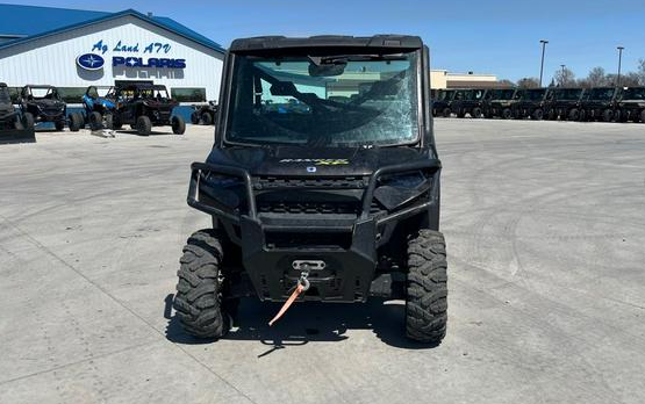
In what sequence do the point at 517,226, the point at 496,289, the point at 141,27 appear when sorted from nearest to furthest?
the point at 496,289, the point at 517,226, the point at 141,27

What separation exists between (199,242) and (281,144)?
878 mm

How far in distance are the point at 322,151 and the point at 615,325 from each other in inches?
103

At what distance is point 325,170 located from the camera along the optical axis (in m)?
3.78

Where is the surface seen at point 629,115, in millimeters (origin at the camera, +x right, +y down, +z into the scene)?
(18247, -5147, 35424)

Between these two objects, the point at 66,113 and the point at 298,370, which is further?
the point at 66,113

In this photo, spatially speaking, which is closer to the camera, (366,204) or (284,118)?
(366,204)

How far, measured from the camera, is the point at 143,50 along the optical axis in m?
35.5

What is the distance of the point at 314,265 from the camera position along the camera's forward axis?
3690 mm

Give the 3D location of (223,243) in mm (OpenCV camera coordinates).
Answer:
(-684, 286, 4258)

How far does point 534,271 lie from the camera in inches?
235

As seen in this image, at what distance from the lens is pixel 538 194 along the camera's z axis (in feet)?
34.1

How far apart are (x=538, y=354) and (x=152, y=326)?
110 inches

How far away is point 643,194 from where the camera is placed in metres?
10.4

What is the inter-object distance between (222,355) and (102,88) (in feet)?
96.6

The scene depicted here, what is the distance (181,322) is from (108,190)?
772cm

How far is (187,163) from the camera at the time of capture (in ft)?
51.6

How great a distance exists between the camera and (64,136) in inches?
998

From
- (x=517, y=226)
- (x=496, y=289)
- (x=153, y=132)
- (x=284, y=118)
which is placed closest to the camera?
(x=284, y=118)

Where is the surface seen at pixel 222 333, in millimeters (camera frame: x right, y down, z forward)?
(-698, 923, 4305)

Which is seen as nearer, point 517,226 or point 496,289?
point 496,289

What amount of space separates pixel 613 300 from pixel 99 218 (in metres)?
6.68

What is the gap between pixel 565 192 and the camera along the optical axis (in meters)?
10.6
